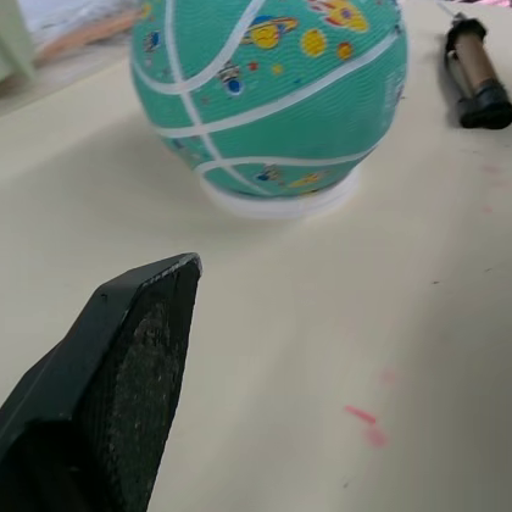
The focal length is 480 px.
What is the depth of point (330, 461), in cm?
18.3
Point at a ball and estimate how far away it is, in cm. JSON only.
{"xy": [273, 60], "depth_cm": 22.2}
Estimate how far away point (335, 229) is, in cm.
29.7
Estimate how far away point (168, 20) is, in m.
0.227
